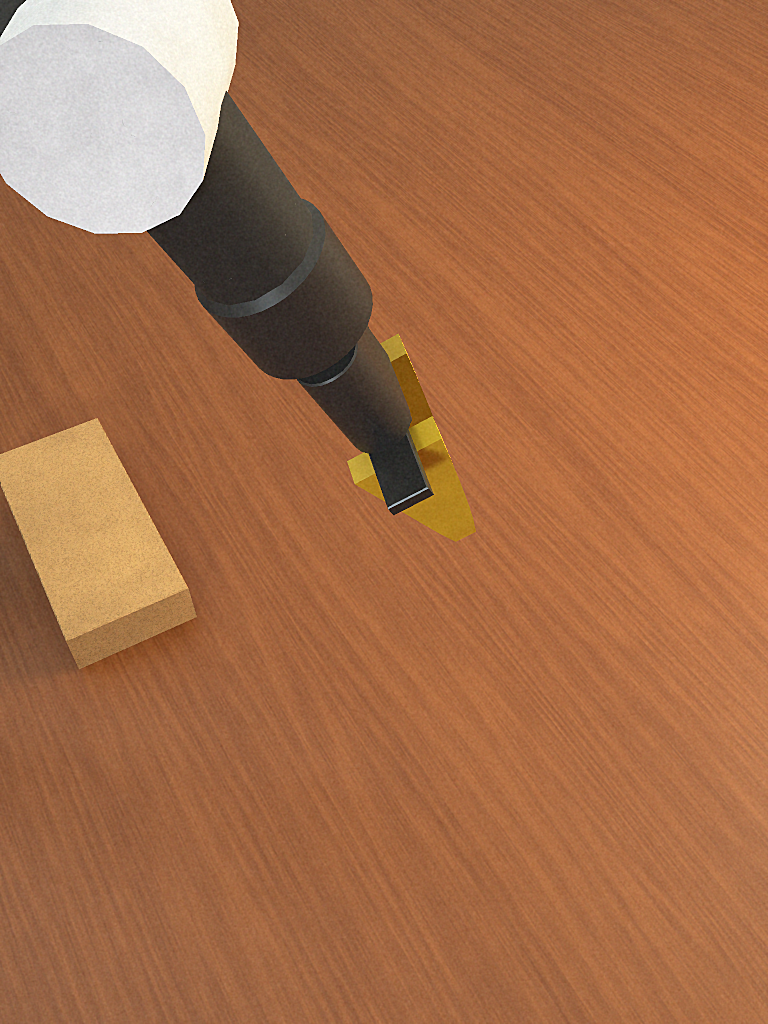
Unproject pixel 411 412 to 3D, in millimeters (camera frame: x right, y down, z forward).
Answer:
(12, -42, 440)

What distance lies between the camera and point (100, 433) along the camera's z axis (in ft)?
2.730

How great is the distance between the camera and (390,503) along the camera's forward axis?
37.3 centimetres

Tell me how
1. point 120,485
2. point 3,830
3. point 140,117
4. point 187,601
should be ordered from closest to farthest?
point 140,117, point 3,830, point 187,601, point 120,485

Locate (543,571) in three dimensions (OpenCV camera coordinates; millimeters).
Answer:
(118, 44, 774)

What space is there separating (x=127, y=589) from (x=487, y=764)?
27.5 centimetres

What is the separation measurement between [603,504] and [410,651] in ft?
0.663

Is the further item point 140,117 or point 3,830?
point 3,830

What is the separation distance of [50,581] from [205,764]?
17.5cm

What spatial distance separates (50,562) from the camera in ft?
2.453

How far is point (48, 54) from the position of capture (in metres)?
0.239

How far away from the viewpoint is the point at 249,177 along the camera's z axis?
0.292 m

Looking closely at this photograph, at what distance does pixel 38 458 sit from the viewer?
0.816 meters

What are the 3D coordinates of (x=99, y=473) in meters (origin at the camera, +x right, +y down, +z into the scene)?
(-0.219, -0.030, 0.803)

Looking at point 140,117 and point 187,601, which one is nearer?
point 140,117

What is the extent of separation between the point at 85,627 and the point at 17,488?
15.0 cm

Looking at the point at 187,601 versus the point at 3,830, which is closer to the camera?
the point at 3,830

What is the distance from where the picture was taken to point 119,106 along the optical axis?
0.248 meters

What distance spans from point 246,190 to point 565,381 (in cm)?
64.7

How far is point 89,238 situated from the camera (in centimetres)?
107.1

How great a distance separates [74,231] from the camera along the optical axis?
108.1 cm

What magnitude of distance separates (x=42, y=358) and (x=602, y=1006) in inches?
27.73

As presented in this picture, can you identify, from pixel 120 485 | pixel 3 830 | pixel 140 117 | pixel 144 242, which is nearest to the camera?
pixel 140 117
